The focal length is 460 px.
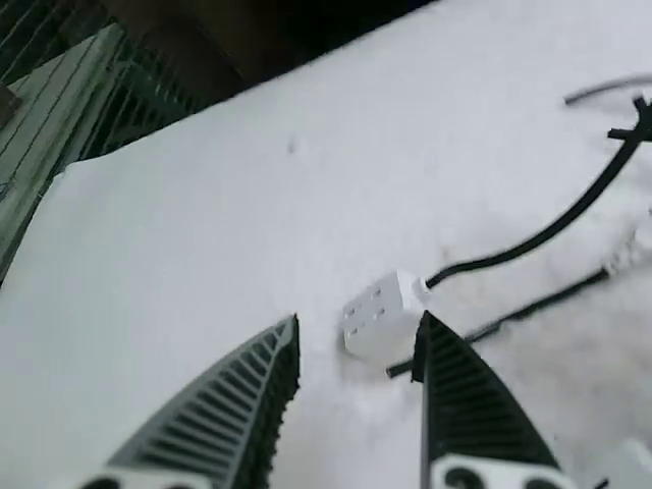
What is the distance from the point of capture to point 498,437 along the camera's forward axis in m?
0.085

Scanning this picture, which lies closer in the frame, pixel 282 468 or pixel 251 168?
pixel 282 468

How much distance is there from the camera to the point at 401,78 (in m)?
0.377

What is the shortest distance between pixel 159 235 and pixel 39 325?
135mm

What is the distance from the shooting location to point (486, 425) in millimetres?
88

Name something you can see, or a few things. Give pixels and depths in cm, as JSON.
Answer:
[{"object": "white socket block", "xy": [379, 311], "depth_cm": 24.7}]

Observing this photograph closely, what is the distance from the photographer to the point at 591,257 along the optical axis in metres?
0.235

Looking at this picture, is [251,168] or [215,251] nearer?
[215,251]

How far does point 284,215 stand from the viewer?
0.353 meters

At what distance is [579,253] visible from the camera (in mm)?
238

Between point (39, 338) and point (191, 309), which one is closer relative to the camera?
point (191, 309)

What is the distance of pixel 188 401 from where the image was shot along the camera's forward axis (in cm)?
9.3

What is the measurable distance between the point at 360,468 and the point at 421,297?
91 millimetres

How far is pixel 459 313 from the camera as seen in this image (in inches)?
9.82

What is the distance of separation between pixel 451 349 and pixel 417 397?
0.135m

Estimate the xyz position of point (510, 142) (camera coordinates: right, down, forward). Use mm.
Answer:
(117, -66, 295)

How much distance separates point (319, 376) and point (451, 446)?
18.7 cm

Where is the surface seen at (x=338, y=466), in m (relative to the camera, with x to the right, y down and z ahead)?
(0.006, 0.111, 0.233)
